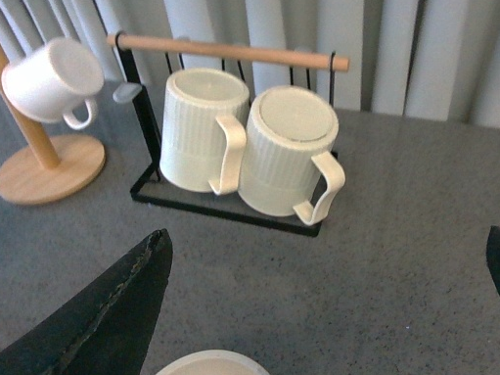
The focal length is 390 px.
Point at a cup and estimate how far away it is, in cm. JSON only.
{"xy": [60, 76], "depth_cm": 39.0}
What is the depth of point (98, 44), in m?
0.66
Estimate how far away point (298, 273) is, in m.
0.39
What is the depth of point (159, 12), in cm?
62.0
